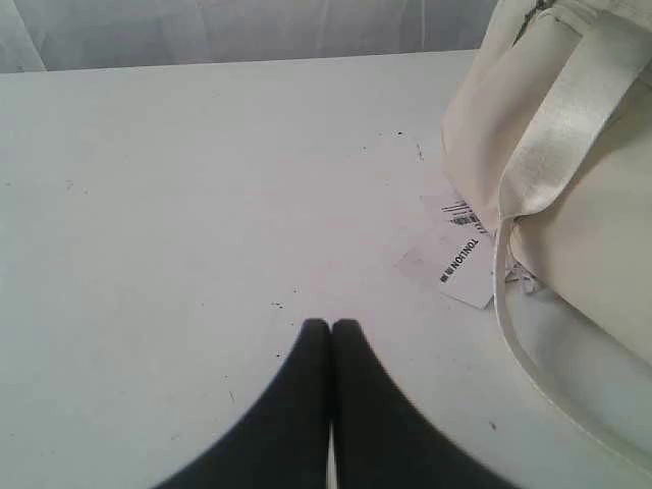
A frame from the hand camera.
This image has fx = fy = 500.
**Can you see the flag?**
no

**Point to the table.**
(154, 204)

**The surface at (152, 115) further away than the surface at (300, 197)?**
yes

